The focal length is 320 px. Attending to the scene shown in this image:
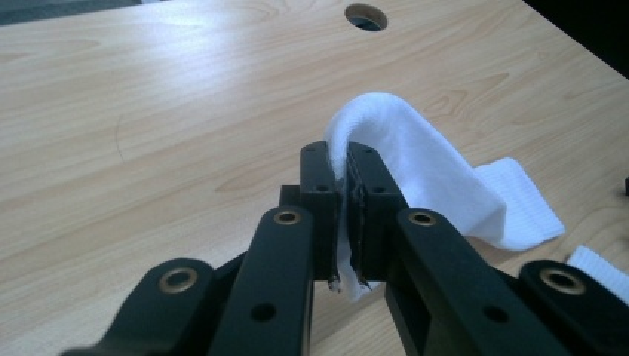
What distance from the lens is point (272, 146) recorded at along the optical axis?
24.3 cm

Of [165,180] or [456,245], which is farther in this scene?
[165,180]

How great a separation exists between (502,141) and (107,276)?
318 millimetres

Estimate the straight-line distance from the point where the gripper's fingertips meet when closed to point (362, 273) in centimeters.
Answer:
3.4

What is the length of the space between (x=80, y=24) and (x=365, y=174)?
306 millimetres

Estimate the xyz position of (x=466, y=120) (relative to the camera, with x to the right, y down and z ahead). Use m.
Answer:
(0.140, -0.053, 0.295)

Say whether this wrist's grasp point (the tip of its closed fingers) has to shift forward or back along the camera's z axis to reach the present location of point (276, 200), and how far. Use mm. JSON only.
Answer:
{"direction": "forward", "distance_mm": 108}

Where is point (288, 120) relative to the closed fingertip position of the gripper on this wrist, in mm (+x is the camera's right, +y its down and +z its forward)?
(-31, -48, 146)

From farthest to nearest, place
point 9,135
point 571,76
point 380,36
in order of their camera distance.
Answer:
point 571,76 → point 380,36 → point 9,135

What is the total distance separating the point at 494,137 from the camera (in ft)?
0.953

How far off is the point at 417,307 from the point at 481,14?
1.460ft

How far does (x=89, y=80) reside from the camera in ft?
0.797

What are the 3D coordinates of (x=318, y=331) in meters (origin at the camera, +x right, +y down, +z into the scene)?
(0.002, 0.087, 0.183)

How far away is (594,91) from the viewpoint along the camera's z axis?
358mm

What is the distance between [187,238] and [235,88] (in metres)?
0.131

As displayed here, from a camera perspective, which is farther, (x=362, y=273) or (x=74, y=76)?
(x=74, y=76)

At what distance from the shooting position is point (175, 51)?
0.275m

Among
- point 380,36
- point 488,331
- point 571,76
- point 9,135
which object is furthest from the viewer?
point 571,76

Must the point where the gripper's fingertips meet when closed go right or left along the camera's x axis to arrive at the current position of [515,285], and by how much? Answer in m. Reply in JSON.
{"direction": "right", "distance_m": 0.029}

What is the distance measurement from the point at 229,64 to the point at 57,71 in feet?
0.419

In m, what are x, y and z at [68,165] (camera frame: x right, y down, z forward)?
(-0.159, -0.008, 0.206)

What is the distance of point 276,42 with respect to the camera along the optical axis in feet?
0.996

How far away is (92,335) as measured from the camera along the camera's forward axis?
16.3 centimetres

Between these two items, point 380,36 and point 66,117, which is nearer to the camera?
point 66,117

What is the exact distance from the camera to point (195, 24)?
0.973ft

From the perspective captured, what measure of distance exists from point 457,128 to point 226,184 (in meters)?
0.206

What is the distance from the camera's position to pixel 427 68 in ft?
1.065
